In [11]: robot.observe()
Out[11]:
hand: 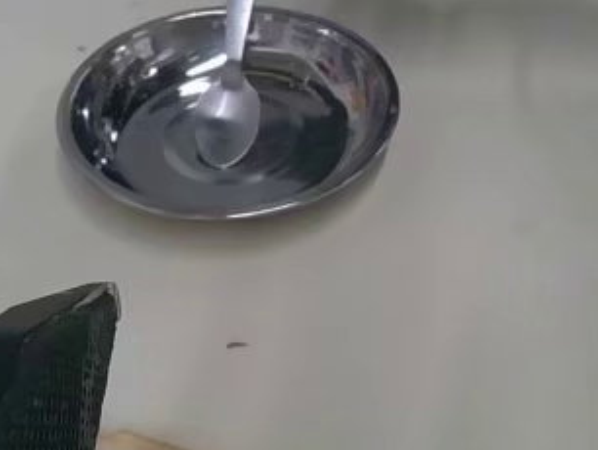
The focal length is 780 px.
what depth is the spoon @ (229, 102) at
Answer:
341 mm
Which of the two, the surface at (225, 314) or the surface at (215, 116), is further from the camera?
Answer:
The surface at (215, 116)
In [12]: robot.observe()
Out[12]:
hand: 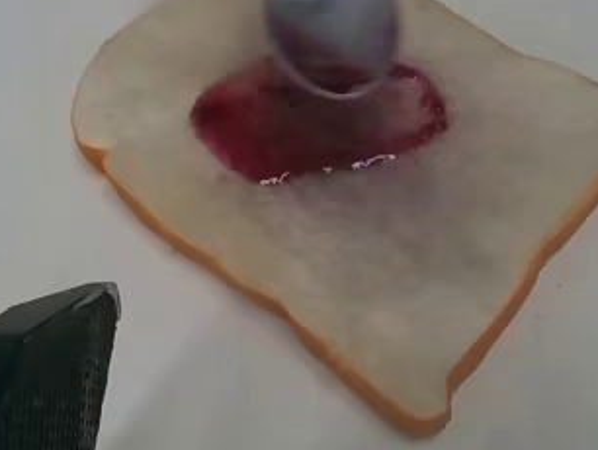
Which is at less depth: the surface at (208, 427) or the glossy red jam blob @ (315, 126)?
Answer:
The surface at (208, 427)
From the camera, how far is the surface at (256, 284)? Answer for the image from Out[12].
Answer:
171 mm
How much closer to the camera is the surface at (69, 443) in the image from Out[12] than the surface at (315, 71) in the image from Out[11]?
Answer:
264 mm
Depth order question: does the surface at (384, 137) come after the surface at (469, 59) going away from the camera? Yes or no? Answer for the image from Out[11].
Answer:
No
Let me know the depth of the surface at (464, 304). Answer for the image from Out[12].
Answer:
165 mm
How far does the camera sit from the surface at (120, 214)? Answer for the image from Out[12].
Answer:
198 mm
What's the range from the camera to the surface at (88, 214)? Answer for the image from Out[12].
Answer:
198 mm
